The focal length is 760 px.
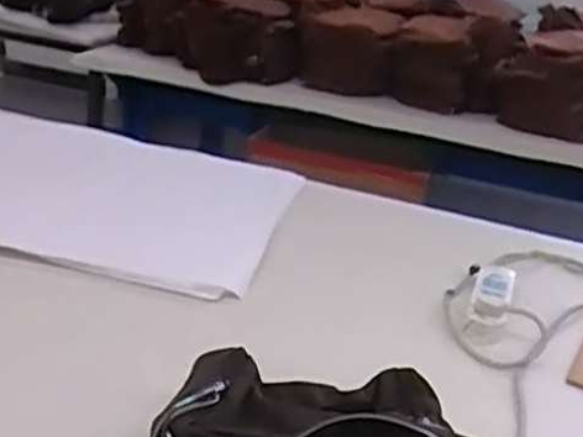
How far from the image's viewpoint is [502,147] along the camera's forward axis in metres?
2.488

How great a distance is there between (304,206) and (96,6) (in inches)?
63.82

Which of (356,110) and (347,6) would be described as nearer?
(356,110)

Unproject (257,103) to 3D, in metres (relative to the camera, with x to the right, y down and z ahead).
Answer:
(-0.099, -0.334, 2.210)

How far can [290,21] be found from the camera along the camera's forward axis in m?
2.605

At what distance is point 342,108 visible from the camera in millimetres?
2281

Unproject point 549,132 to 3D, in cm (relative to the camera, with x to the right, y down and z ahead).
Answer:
(82.5, -27.5, 250.3)

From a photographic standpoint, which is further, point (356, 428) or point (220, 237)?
point (220, 237)

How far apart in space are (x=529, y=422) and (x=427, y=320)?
0.200 meters

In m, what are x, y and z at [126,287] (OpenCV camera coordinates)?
(-0.216, 0.090, 0.987)

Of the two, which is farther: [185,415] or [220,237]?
[220,237]

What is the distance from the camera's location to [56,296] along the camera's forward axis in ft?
3.295

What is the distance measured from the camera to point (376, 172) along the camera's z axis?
2.242m

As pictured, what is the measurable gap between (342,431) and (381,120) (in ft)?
6.298

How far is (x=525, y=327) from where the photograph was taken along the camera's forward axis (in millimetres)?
991

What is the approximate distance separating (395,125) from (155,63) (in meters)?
0.765

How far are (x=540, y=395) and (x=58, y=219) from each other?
2.723 feet

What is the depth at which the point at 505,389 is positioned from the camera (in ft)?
3.053

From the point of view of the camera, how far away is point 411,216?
127.6 cm

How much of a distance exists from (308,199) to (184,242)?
305mm

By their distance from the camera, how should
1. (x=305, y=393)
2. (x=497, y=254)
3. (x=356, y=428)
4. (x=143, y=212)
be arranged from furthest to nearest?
(x=143, y=212) > (x=497, y=254) > (x=305, y=393) > (x=356, y=428)

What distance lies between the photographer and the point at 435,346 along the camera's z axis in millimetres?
978

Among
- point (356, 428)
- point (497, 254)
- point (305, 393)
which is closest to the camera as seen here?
point (356, 428)
